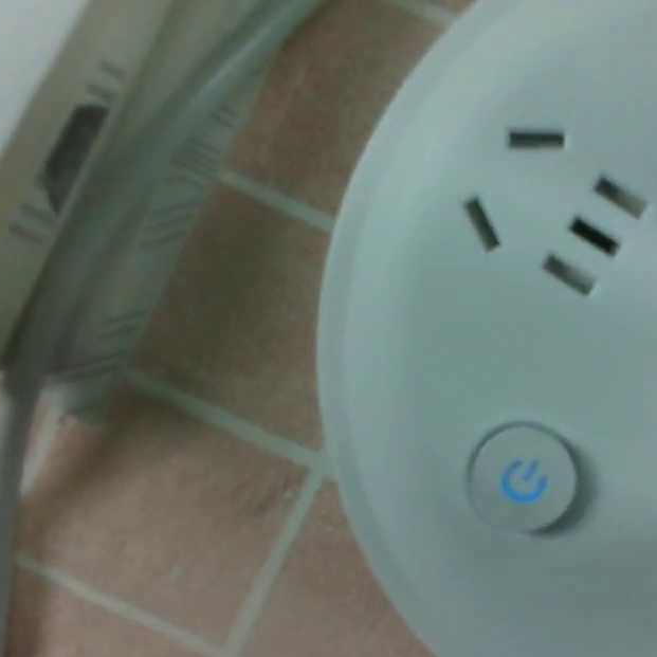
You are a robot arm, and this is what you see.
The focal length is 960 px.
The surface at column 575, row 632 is 3.1 centimeters above the work surface.
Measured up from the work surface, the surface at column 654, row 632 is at 3.1 centimeters.
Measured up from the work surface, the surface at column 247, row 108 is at 0.0 centimeters.
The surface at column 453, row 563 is 3.0 centimeters above the work surface.
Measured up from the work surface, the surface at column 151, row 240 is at 0.0 centimeters.
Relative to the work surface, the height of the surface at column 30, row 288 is 1.7 centimeters.
